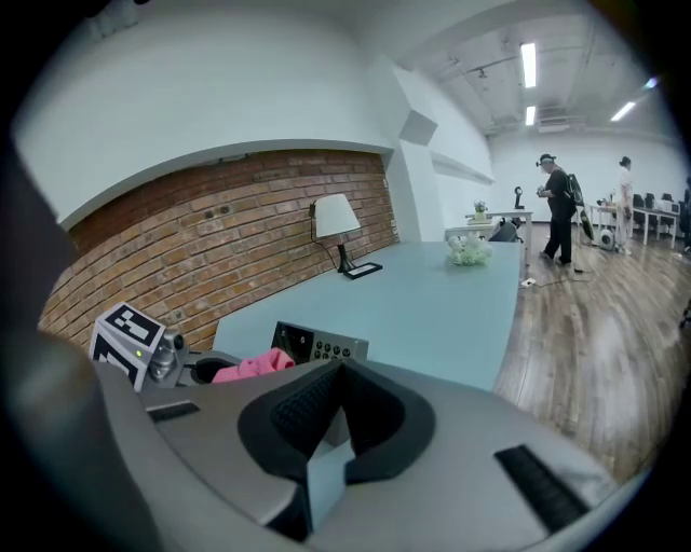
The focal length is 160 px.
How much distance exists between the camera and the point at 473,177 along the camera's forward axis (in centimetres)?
237.3

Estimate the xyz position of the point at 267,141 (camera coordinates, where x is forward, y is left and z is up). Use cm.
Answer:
(52.2, 31.6, 54.9)

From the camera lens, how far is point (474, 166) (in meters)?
1.933

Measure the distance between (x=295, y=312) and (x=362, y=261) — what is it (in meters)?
0.506

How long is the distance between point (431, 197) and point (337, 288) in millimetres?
1037

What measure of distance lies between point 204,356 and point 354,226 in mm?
670

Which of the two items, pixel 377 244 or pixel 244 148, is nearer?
pixel 244 148

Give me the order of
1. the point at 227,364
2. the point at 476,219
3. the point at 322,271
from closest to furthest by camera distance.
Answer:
the point at 227,364, the point at 322,271, the point at 476,219

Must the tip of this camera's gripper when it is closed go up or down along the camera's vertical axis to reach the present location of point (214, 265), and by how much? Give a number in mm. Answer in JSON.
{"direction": "up", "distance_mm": 93}

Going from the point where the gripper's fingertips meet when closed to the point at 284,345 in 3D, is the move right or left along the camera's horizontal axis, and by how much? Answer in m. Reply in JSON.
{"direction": "left", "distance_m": 0.083}

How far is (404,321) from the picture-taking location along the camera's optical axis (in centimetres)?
33.3

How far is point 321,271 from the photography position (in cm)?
86.5

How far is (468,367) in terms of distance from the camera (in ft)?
0.613

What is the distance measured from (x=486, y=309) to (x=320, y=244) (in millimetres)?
752

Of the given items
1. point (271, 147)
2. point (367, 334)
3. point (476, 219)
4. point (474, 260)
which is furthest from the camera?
point (476, 219)

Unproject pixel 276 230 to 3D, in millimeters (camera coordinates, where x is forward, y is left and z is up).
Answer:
(716, 314, 211)

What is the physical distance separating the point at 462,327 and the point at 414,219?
37.27 inches

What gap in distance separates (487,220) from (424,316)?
142.4 cm

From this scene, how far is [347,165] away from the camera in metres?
0.888

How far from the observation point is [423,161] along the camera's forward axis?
1012mm

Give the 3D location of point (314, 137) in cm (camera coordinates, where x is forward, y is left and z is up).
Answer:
(62.0, 13.7, 64.2)

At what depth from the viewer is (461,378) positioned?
0.573 ft

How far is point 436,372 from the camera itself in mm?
200

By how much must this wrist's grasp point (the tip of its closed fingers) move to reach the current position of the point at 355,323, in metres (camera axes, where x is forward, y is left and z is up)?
(0.267, -0.034, -0.061)

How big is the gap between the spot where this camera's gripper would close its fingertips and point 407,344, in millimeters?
215

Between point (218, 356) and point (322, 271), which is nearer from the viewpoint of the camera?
point (218, 356)

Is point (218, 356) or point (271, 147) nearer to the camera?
point (218, 356)
